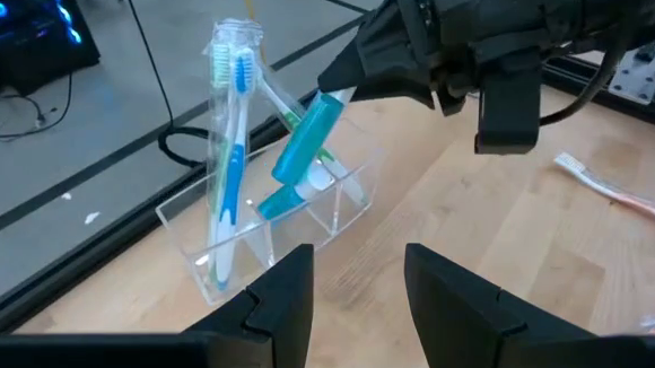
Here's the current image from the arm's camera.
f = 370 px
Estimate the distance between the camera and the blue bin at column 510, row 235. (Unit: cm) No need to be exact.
I don't see any blue bin in this image.
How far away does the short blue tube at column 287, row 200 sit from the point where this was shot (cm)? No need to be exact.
Approximately 28 cm.
